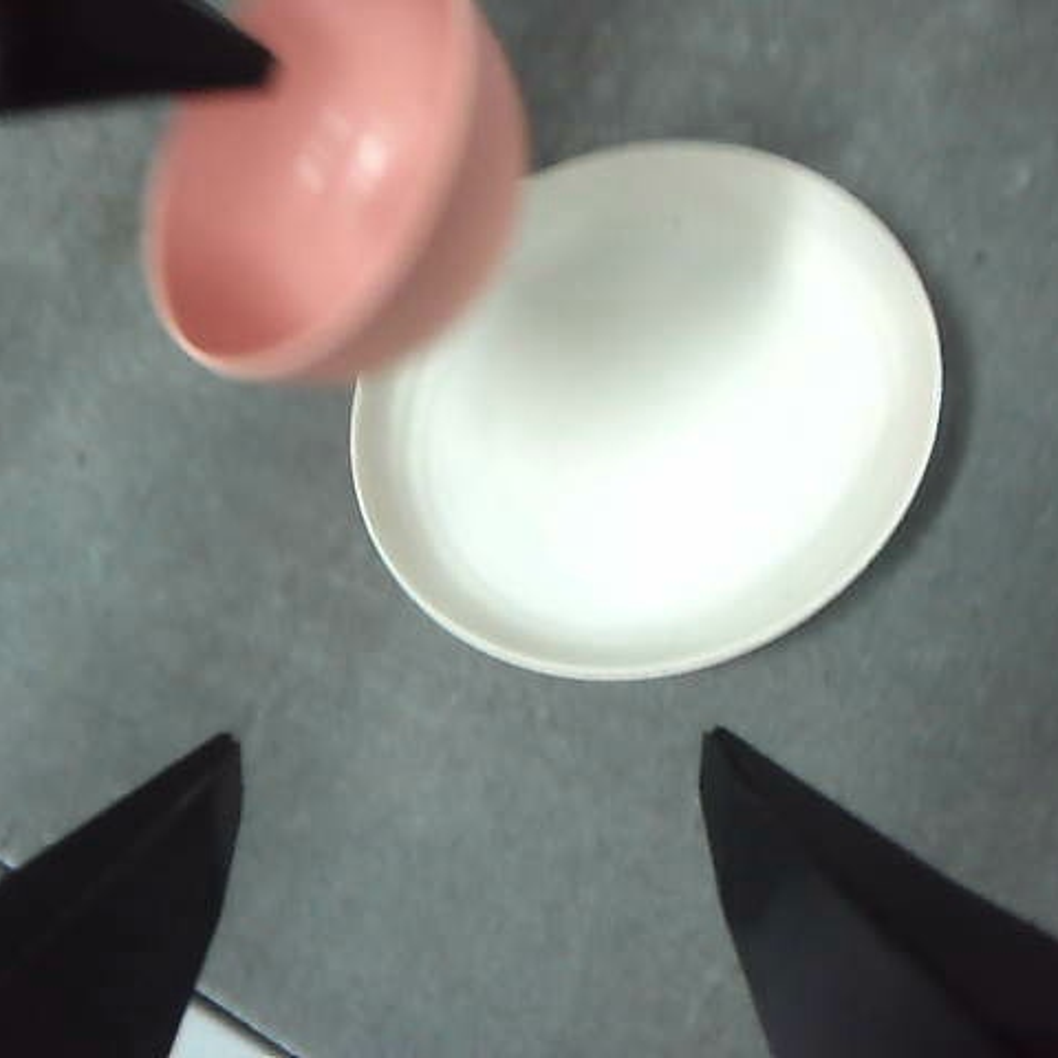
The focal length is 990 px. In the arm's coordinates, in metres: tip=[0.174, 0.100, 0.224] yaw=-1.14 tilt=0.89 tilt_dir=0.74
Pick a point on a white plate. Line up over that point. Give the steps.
White plate: at (664, 441)
Spot straight below the gripper: (711, 916)
Offset right in the picture ≈ 0.002 m
Offset up in the picture ≈ 0.157 m
Picture right, in the arm's axes = (cos(yaw), sin(yaw)) = (cos(-1.14), sin(-1.14)) = (0.418, -0.909)
Picture up, in the arm's axes = (-sin(yaw), cos(yaw)) = (0.909, 0.418)
Move = offset right × picture right + offset up × picture up = 0.002 × (0.418, -0.909) + 0.157 × (0.909, 0.418) = (0.144, 0.064) m
Goal = tip + move = (0.174, 0.100) + (0.144, 0.064) = (0.318, 0.164) m
Length of the move = √(0.144² + 0.064²) = 0.158 m
Lined up already (within 0.02 m)? 0.158 ≥ 0.02, so no
